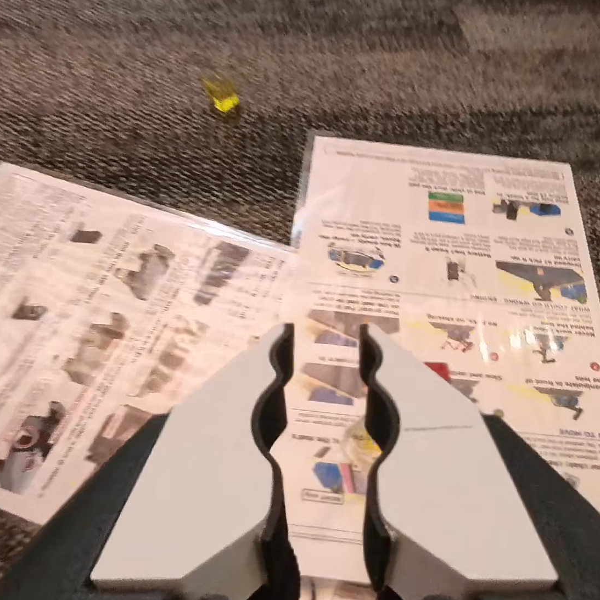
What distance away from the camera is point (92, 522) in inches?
2.73

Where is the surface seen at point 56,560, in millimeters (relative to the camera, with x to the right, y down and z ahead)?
(-37, 40, 63)

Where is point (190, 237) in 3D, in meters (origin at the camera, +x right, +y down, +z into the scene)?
(-0.100, -0.051, 0.435)

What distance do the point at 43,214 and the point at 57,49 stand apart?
260 mm

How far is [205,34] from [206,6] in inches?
2.56

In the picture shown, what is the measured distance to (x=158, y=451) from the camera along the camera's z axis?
84mm

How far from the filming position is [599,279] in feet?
1.35

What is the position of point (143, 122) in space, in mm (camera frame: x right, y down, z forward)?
(-165, -180, 525)

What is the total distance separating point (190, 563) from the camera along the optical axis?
6.2cm

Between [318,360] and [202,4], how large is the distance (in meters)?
0.54

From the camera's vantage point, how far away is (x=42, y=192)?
1.524 ft

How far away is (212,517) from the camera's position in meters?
0.07

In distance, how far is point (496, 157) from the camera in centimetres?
50.2

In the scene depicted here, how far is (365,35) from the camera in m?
0.63

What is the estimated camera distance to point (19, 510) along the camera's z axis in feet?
0.97
